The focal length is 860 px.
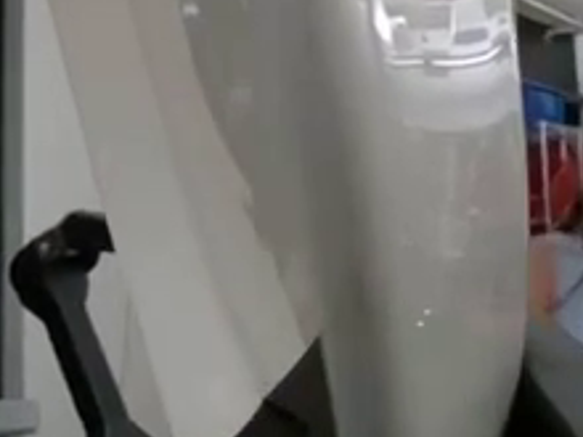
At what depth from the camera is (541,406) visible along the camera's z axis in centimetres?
7.6

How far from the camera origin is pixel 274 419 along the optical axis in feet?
0.237

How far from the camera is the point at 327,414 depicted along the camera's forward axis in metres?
0.072

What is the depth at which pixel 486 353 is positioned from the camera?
2.85 inches
